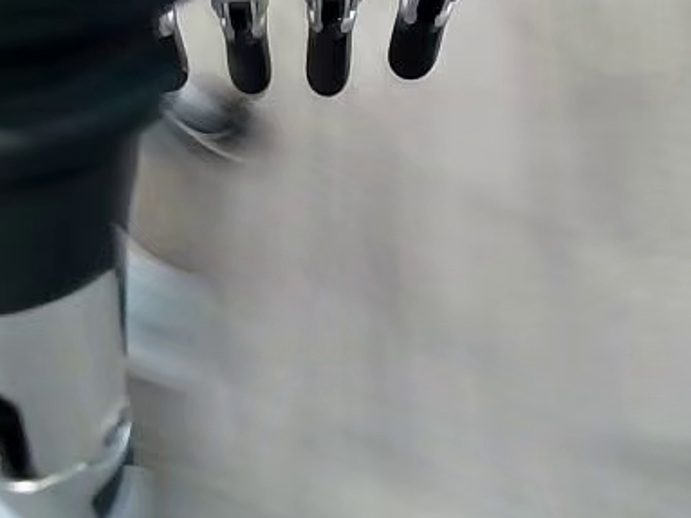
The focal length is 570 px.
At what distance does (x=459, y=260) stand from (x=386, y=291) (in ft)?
0.30

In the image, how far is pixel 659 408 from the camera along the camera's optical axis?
22.14 inches

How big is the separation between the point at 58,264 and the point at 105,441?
15.5cm

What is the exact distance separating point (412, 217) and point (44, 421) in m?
0.55

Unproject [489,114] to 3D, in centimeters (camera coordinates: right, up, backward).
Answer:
(17.6, 18.0, -72.5)

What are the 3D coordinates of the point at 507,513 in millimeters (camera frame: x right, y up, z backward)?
(148, -236, -578)

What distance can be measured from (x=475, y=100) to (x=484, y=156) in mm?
82

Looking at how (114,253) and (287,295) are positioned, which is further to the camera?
(287,295)

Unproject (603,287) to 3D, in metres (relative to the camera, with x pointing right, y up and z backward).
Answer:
(0.254, -0.027, -0.614)

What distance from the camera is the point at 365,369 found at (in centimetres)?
67.3

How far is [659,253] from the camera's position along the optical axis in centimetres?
60.6

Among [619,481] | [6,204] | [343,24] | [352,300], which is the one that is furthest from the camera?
[352,300]

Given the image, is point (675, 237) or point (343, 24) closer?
point (343, 24)

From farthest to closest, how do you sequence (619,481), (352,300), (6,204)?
(352,300) → (619,481) → (6,204)

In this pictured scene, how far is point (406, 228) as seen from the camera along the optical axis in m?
0.71

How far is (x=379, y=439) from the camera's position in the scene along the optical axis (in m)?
0.64

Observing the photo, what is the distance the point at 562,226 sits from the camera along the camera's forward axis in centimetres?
64.9

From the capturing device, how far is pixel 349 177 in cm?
77.1

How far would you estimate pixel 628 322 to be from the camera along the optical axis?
0.60 m

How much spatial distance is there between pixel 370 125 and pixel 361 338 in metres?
0.29

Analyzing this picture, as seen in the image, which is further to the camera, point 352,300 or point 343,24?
point 352,300

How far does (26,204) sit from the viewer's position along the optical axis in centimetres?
8.6

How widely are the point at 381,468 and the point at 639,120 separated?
466mm
